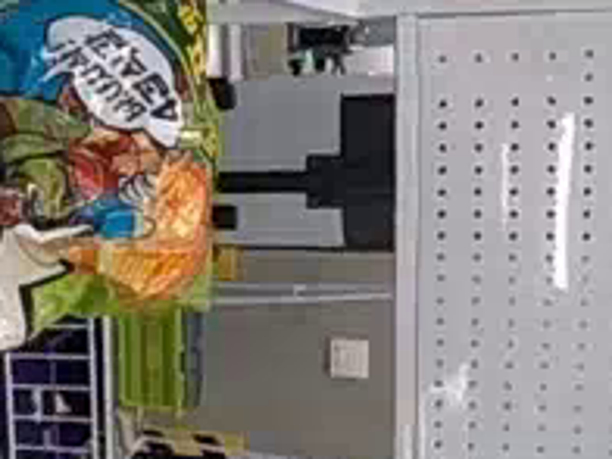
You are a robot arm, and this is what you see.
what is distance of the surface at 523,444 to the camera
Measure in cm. Around 53.3 centimeters.
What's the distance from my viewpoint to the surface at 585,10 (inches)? About 19.2 inches from the camera.
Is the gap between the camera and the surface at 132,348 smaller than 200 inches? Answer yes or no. Yes
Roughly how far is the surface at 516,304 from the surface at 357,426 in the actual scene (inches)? Around 72.3 inches.
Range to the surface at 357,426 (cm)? Looks like 225.9 centimeters.
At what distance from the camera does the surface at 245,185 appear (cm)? Looks like 143.7 centimeters.
